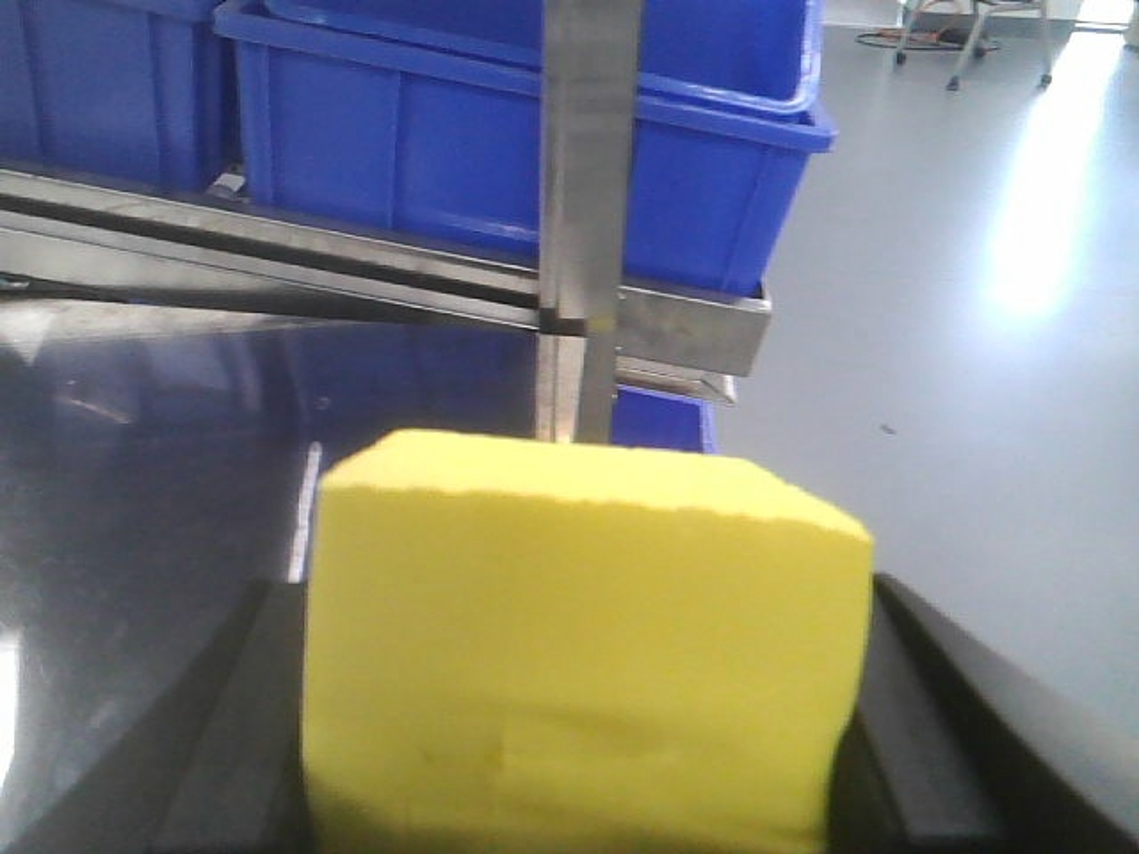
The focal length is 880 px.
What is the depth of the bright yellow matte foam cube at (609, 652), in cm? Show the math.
True size ≈ 5.1 cm
Edge pixels: (307, 638), (862, 665)
Size in the image = √((862 − 307)² + (665 − 638)²) = 556 px
Depth = focal length × true size ÷ size in the image = 880 × 5.1 ÷ 556 = 8.1 cm
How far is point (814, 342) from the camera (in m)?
2.468
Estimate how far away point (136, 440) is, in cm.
53.9
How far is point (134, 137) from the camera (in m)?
0.724
